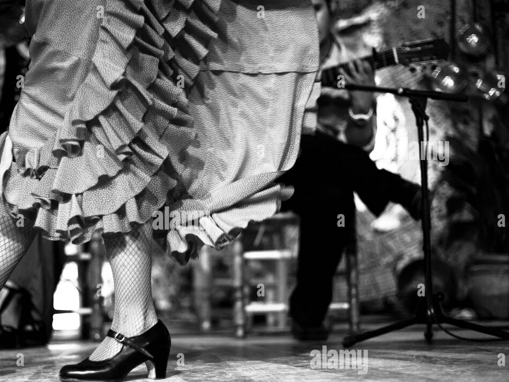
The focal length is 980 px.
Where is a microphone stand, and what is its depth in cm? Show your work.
Location: (429, 300)
Edge pixels: (410, 90), (431, 342)
Apparent size = √((431 - 410)² + (342 - 90)²) = 253 px
Physical size ≈ 72.9 cm
Distance = focal length × physical size / apparent size = 980 × 72.9 / 253 = 282.4 cm
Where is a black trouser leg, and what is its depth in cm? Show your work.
Location: (318, 228)
Edge pixels: (311, 326), (322, 145)
Apparent size = √((322 - 311)² + (326 - 145)²) = 181 px
Physical size ≈ 59.2 cm
Distance = focal length × physical size / apparent size = 980 × 59.2 / 181 = 320.5 cm
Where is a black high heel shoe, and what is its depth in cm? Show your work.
Location: (125, 358)
Edge pixels: (62, 381), (170, 343)
Apparent size = √((170 - 62)² + (381 - 343)²) = 114 px
Physical size ≈ 25.4 cm
Distance = focal length × physical size / apparent size = 980 × 25.4 / 114 = 218.4 cm
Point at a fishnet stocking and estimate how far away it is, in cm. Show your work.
Location: (130, 287)
Edge pixels: (116, 353), (137, 224)
Apparent size = √((137 - 116)² + (353 - 224)²) = 131 px
Physical size ≈ 29.3 cm
Distance = focal length × physical size / apparent size = 980 × 29.3 / 131 = 219.2 cm
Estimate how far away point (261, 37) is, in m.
2.439
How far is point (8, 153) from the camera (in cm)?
222.4
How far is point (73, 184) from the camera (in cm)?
212.3
